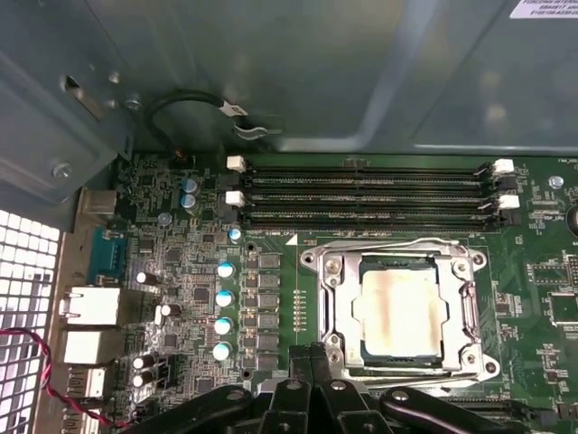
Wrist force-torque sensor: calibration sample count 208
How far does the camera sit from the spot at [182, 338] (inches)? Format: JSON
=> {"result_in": 7.4}
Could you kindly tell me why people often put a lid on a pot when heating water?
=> A lid keeps the heat in, so the water boils sooner.
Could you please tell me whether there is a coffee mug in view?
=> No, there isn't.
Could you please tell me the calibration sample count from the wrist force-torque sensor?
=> The calibration sample count is 208.
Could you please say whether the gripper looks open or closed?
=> It looks closed.
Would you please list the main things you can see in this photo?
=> I can see a green circuit board with a processor in its socket, memory slots, capacitors, metal ports, a twisted red and dark wire, a metal case and a black gripper.
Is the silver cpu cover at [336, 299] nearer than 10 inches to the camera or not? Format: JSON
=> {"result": true}
